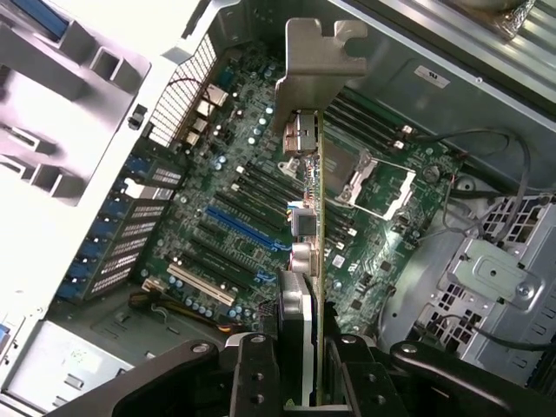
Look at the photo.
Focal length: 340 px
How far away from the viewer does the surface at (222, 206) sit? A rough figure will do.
41 centimeters
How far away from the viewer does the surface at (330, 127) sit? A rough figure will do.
41 centimeters
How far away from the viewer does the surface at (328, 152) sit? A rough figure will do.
41 centimeters
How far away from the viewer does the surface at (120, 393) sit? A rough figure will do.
8 centimeters
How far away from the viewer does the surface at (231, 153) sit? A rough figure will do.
41 centimeters
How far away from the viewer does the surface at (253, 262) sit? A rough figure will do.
41 centimeters
